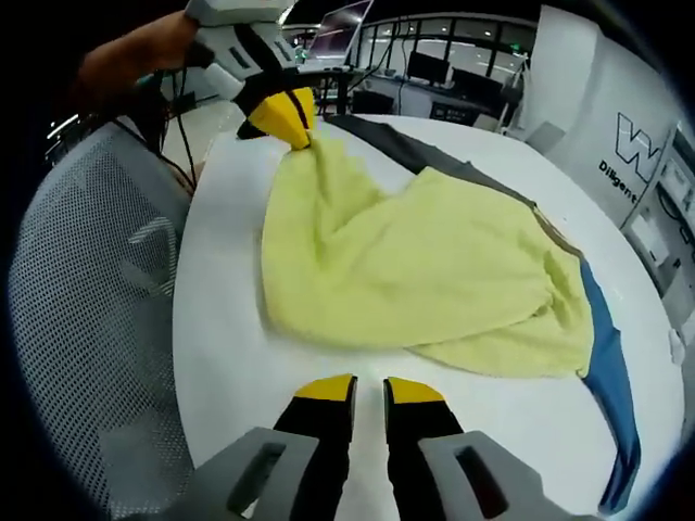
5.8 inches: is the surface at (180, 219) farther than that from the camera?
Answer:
yep
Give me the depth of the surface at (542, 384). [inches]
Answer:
4.9
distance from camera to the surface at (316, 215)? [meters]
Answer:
0.168
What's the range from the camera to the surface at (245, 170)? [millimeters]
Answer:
269
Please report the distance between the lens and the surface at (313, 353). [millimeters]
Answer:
136
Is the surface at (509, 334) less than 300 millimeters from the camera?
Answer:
yep
